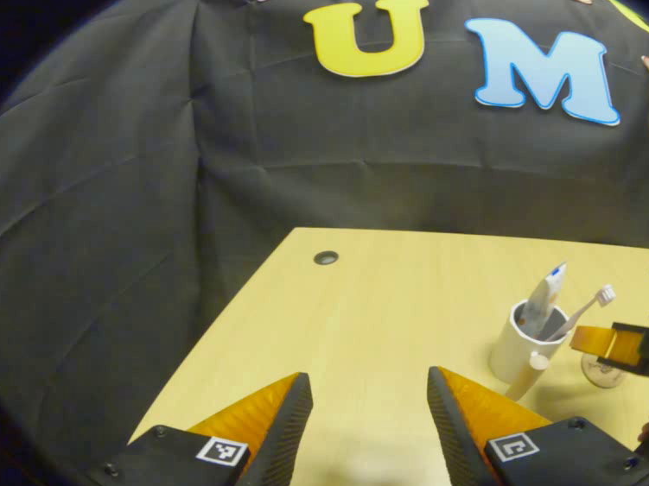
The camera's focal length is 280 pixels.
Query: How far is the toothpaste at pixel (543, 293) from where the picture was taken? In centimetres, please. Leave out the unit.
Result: 23.6
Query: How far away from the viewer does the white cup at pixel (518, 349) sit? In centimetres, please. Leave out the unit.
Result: 25.7
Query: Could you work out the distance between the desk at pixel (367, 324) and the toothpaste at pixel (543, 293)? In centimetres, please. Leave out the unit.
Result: 30.5
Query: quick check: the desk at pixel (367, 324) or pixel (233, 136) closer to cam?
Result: desk at pixel (367, 324)
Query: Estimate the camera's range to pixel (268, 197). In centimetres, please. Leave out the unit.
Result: 91.5
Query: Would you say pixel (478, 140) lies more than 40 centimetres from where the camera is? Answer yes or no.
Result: Yes
